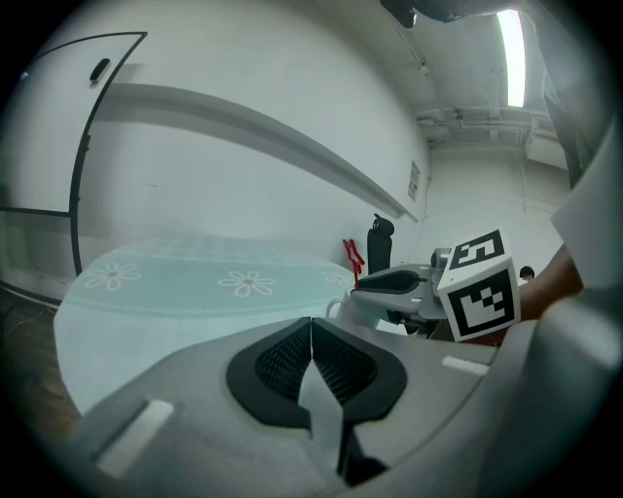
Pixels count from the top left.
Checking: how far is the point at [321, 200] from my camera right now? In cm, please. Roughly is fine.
Approx. 124 cm.

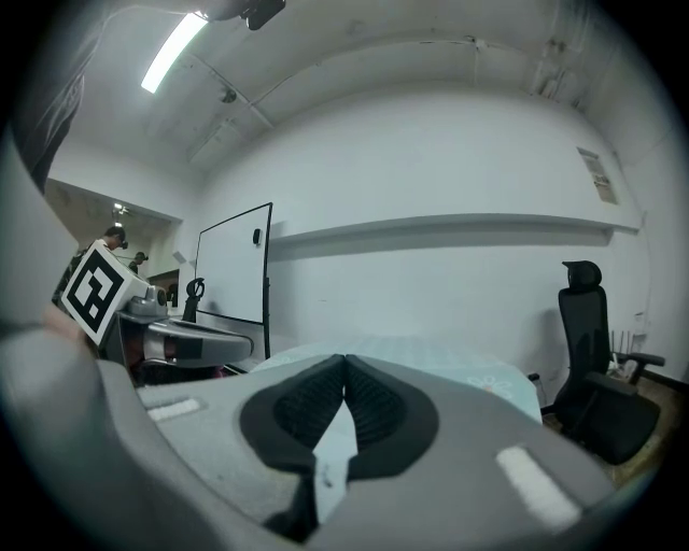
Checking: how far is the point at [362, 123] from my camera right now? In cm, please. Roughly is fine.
Approx. 117 cm.

